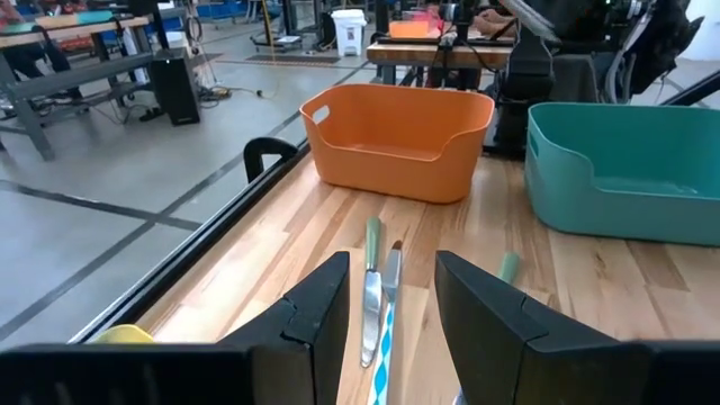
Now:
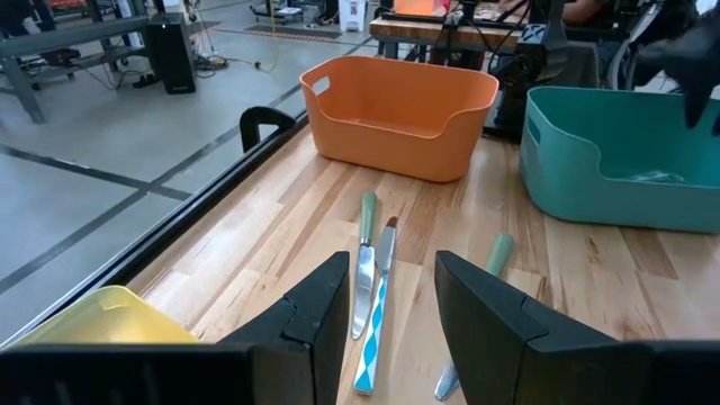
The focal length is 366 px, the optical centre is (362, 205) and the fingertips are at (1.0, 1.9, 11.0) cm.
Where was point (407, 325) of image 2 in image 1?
[417, 351]
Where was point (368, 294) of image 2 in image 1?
[376, 317]
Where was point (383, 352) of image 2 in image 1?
[393, 380]
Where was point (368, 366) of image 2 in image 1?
[379, 395]
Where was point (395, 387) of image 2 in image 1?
out of view
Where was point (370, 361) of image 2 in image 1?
[381, 390]
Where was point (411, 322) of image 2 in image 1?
[420, 347]
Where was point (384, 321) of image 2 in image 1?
[393, 347]
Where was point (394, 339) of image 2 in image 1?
[404, 366]
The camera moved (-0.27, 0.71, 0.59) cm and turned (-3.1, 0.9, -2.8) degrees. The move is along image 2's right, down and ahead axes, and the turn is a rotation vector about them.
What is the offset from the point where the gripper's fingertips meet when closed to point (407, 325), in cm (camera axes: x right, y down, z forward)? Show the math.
Same point in image 1: (417, 351)
Lens distortion: small
With the camera's turn undone = (417, 351) rotated by (3.1, -0.9, 2.8) degrees = (404, 331)
Disparity in y = 331 − 325 = 6 px, too small to triangulate
Estimated depth ≈ 33.5 cm
Right of the camera = (x − centre x) × depth ÷ focal length = (407 − 362) × 33.5 ÷ 366 = 4.1 cm
Down from the camera = (y − centre y) × depth ÷ focal length = (325 − 205) × 33.5 ÷ 366 = 11.0 cm
Offset = (right, down, depth) − fingertips = (4.1, 11.0, 33.5) − (1.0, 1.9, 11.0) = (3.1, 9.1, 22.5) cm
Would closing now pinch that exact spot? no
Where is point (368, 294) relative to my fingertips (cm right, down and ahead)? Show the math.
Same point in image 1: (376, 317)
Lens distortion: small
With the camera's turn undone = (376, 317) rotated by (3.1, -0.9, 2.8) degrees = (365, 296)
Disparity in x = 365 − 368 = -3 px, too small to triangulate
Estimated depth ≈ 36.1 cm
Right of the camera = (x − centre x) × depth ÷ focal length = (368 − 362) × 36.1 ÷ 366 = 0.6 cm
Down from the camera = (y − centre y) × depth ÷ focal length = (294 − 205) × 36.1 ÷ 366 = 8.8 cm
Offset = (right, down, depth) − fingertips = (0.6, 8.8, 36.1) − (1.0, 1.9, 11.0) = (-0.4, 6.9, 25.1) cm
Would closing now pinch that exact spot? no
